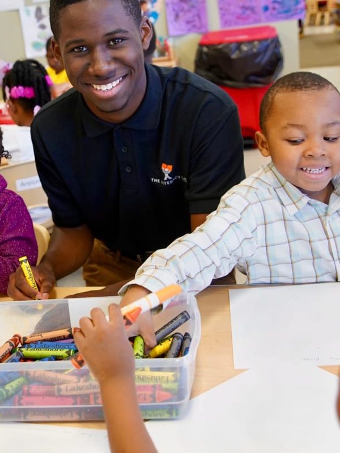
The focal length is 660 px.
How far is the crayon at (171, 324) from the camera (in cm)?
113.6
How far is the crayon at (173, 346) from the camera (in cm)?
107.0
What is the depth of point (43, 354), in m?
1.100
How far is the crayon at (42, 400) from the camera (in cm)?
99.9
